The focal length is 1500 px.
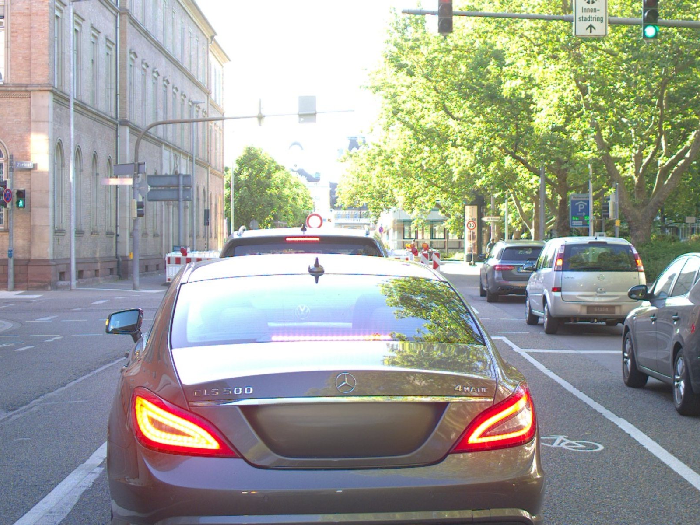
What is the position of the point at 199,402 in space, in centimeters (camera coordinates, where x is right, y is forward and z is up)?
(-57, 571, -53)

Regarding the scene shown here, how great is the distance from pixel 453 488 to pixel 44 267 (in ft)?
131

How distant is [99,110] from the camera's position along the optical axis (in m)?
50.0

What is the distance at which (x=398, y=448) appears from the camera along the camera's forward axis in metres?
5.80

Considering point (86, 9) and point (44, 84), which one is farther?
point (86, 9)

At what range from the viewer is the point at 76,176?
154 feet

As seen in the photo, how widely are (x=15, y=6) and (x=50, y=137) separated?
4.01m

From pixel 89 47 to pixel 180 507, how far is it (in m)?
45.5

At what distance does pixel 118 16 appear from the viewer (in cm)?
5414

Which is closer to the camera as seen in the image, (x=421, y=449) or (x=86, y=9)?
(x=421, y=449)

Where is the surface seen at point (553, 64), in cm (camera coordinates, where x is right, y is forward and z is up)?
(754, 5547, 730)

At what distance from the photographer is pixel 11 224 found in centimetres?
4476

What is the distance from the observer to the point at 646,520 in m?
8.25

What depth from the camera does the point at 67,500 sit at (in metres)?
8.87

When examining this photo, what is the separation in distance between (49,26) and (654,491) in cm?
3765

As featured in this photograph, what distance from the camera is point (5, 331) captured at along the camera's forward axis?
26.1 metres

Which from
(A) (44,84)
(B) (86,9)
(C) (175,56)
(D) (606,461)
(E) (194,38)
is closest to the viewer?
(D) (606,461)

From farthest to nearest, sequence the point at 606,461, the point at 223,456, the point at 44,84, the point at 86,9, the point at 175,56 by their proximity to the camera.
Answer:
the point at 175,56 > the point at 86,9 > the point at 44,84 > the point at 606,461 > the point at 223,456

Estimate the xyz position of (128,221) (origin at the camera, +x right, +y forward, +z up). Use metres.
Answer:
(-8.27, 56.21, 1.54)

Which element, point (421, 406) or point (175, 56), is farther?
point (175, 56)

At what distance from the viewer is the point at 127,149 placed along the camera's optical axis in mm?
56176

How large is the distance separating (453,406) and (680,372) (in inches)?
338

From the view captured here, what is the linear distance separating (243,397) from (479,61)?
61.4 metres
